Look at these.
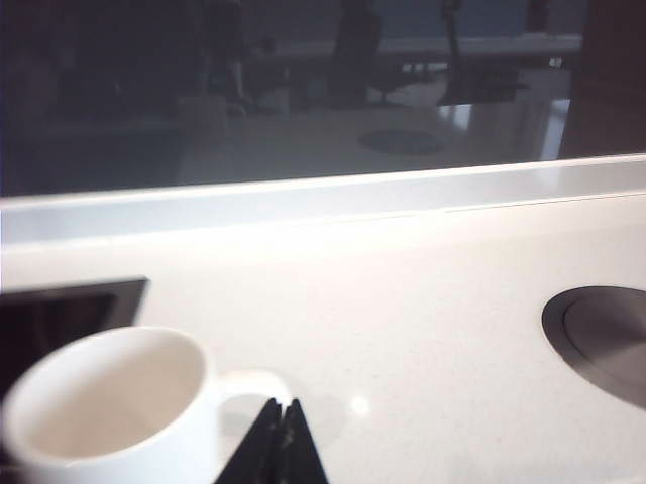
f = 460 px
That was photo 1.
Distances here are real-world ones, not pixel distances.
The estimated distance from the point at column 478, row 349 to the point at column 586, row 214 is 353 mm.
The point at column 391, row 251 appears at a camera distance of 523 mm.
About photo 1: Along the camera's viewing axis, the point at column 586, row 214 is 613 mm out.
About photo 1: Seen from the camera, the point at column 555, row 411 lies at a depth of 312 mm.
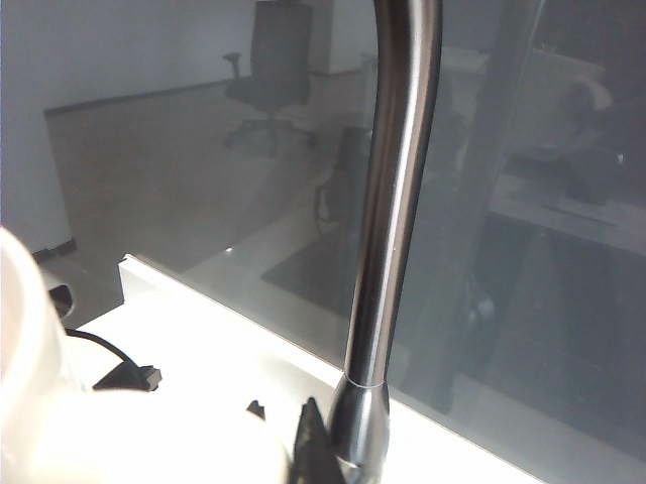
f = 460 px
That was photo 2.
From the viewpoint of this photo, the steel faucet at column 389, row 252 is 211 mm away.
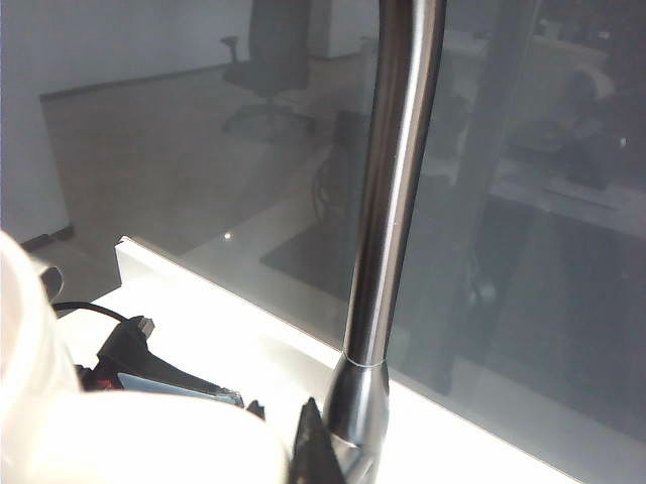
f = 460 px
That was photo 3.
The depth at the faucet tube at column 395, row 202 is 198 mm.
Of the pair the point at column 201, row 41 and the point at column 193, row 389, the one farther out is the point at column 201, row 41.
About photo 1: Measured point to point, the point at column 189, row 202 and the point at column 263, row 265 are 132 mm apart.
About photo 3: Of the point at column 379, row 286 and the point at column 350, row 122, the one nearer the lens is the point at column 379, row 286.
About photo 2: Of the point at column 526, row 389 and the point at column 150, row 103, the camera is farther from the point at column 150, row 103.
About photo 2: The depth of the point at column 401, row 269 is 220 mm.
